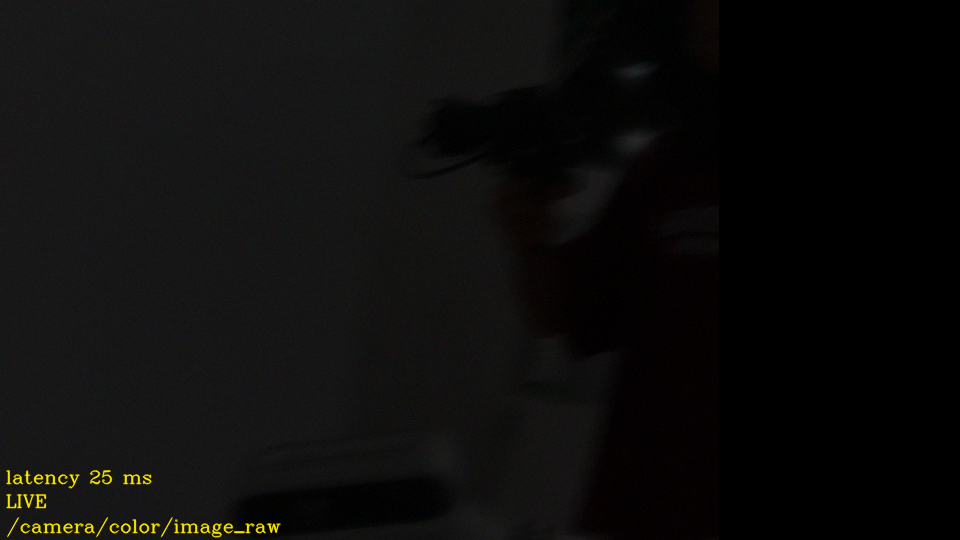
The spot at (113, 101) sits 81 centimetres from the camera.
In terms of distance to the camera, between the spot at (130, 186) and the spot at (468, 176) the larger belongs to the spot at (468, 176).
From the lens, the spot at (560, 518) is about 181 centimetres away.
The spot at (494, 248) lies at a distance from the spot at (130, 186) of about 128 centimetres.
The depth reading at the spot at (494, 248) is 199 centimetres.
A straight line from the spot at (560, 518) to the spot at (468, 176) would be 75 centimetres long.
